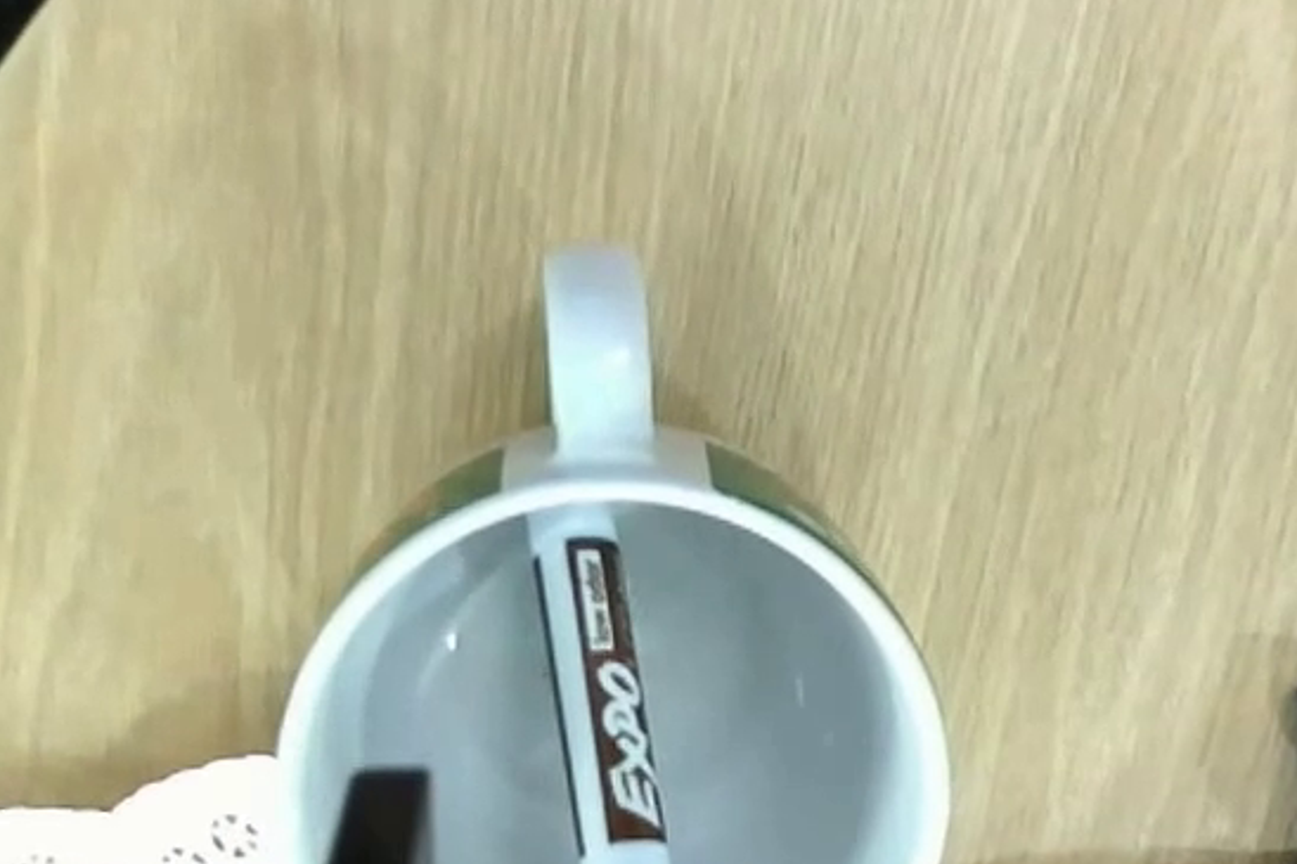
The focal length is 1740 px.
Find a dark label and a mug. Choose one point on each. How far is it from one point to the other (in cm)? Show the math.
Dark label: pixel (590, 555), depth ≈ 35.4 cm
Mug: pixel (791, 685), depth ≈ 37.0 cm
Gap across the image ≈ 5.1 cm
Depth gap = 37.0 − 35.4 = 1.6 cm
Distance = √(gap across the image² + depth gap²) = √(5.1² + 1.6²) = 5.3 cm
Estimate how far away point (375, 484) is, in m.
0.381
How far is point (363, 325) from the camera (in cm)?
36.9
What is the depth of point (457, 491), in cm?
31.3
